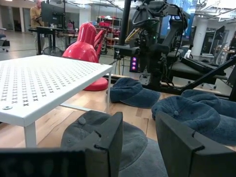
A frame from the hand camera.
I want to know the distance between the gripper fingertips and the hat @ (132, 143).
Roughly 7.8in
